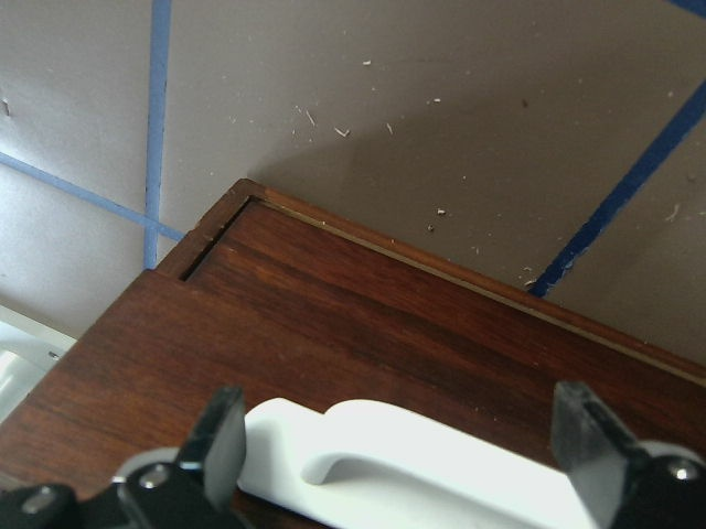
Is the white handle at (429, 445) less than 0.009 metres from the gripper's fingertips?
No
